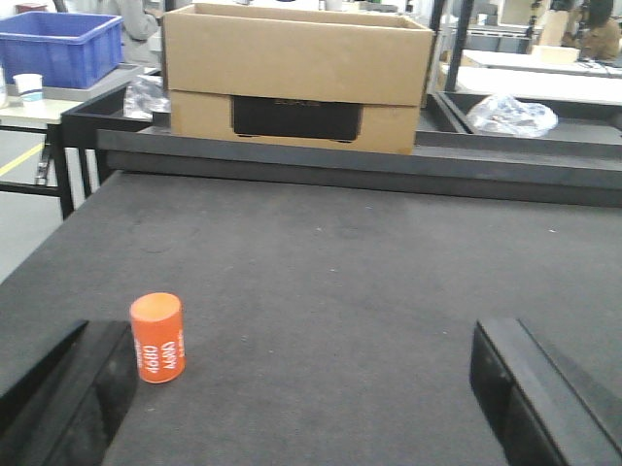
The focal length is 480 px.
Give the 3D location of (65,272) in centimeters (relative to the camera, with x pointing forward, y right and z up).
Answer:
(65.1, -31.9, -7.9)

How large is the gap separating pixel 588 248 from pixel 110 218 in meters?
0.781

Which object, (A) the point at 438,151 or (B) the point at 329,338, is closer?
(B) the point at 329,338

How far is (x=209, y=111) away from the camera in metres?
0.900

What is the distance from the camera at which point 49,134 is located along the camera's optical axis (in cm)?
138.4

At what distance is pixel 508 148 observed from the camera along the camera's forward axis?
1.156 m

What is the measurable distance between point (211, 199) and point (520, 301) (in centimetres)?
52.1

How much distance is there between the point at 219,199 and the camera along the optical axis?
862 millimetres

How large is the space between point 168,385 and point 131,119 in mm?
957

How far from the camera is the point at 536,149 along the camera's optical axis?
3.800ft

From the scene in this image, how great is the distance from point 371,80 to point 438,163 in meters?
0.200

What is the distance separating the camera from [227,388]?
0.487m

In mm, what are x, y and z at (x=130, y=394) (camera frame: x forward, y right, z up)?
(109, -39, -41)

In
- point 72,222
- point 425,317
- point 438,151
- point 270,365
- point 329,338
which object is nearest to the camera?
point 270,365

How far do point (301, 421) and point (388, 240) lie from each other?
1.229ft

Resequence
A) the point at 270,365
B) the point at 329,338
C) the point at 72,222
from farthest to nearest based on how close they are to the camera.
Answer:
the point at 72,222 → the point at 329,338 → the point at 270,365

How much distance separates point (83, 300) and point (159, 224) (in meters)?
0.201

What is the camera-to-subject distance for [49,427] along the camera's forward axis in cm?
7.8

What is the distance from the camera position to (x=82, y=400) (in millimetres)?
85

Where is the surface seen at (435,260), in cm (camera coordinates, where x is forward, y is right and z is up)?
(72.6, 20.1, -7.1)

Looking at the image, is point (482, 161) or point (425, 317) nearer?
point (425, 317)

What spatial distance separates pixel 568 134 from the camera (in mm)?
1655

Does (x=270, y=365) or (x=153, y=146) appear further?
(x=153, y=146)
